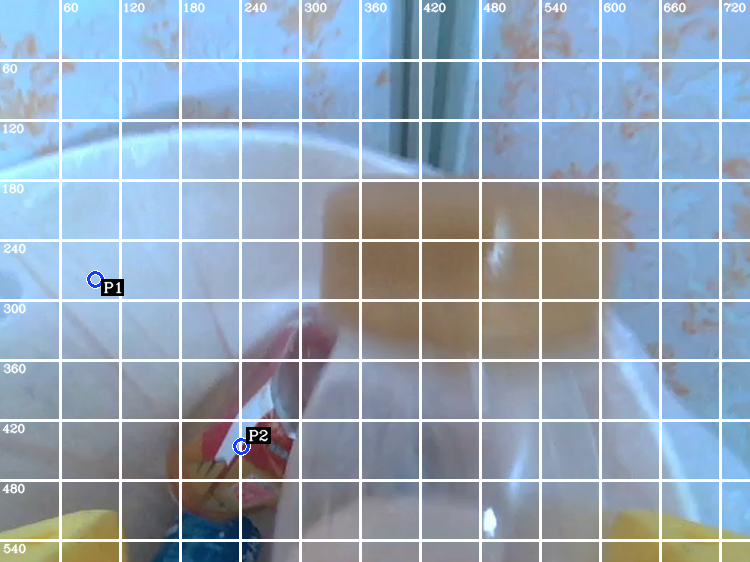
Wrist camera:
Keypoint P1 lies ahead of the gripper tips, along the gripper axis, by 14.3 cm.
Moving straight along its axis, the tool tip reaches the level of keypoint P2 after 13.2 cm.
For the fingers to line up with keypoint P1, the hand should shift 11.2 cm left.
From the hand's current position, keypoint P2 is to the left.
